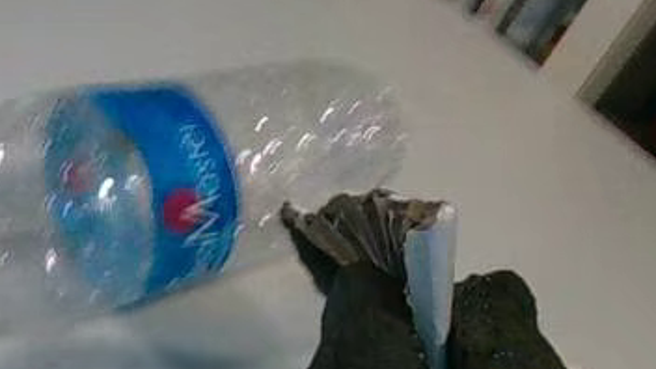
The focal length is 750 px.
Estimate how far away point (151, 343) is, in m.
0.183
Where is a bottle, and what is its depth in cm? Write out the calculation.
Pixel: (77, 202)
Opposite edges: (66, 91), (99, 312)
Size in the image = √((99 - 66)² + (312 - 91)²) = 223 px
True size ≈ 5.0 cm
Distance = focal length × true size / size in the image = 750 × 5.0 / 223 = 16.8 cm
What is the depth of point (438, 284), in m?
0.081
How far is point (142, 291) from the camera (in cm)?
17.5
